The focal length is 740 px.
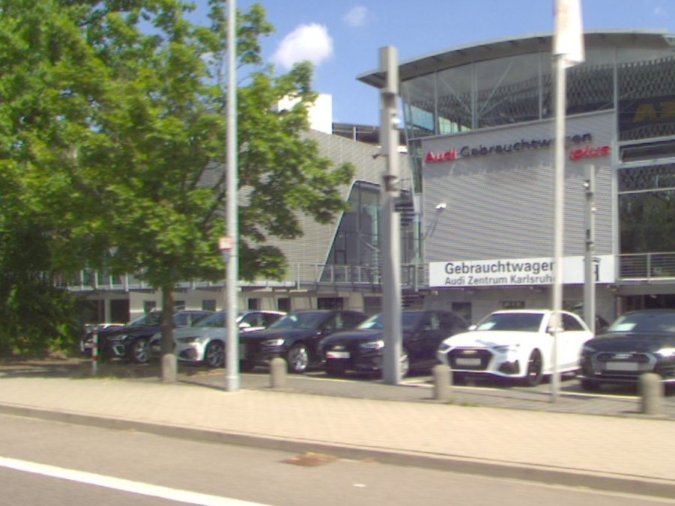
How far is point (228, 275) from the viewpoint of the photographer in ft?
39.4

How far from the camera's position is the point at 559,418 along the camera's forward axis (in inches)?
333

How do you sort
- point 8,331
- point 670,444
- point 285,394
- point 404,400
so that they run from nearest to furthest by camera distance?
point 670,444
point 404,400
point 285,394
point 8,331

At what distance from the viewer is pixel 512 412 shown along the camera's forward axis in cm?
897

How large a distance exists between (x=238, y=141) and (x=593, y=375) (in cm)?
748

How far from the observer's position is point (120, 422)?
10.0 metres

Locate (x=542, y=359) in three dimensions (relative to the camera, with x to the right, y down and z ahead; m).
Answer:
(3.77, 1.88, 13.07)

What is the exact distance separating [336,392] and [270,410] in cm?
175

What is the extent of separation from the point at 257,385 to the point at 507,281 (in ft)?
59.8

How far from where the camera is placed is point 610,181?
27652mm

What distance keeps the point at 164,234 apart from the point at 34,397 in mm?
3315

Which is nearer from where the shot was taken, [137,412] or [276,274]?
[137,412]

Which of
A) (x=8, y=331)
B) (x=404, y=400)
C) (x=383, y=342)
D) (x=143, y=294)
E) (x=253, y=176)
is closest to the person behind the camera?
(x=404, y=400)

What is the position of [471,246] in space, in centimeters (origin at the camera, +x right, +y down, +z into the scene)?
(579, -26, 3130)

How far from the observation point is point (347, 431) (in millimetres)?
8391

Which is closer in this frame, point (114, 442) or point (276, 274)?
point (114, 442)

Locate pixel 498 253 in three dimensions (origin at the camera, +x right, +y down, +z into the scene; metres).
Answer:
(6.79, 0.01, 30.45)

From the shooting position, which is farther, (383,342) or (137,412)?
(383,342)

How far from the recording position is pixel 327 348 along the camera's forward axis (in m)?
14.8

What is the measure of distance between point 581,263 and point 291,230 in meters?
14.6

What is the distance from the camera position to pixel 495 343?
12654mm

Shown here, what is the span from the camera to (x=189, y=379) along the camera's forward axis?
14049mm

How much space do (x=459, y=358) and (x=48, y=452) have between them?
694cm
